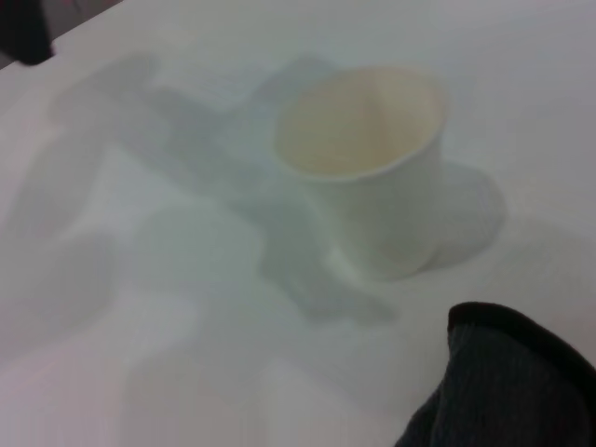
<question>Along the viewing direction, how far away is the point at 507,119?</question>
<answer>Around 32.7 cm.</answer>
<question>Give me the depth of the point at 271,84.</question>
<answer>Around 41.6 cm.</answer>
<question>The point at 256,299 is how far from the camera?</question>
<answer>Around 29.5 cm.</answer>
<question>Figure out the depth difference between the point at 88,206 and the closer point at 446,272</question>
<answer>Around 10.9 cm.</answer>
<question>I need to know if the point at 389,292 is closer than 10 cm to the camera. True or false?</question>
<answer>False.</answer>
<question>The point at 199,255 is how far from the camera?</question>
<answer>Around 32.6 cm.</answer>
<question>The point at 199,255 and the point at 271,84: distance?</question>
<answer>Around 15.6 cm.</answer>
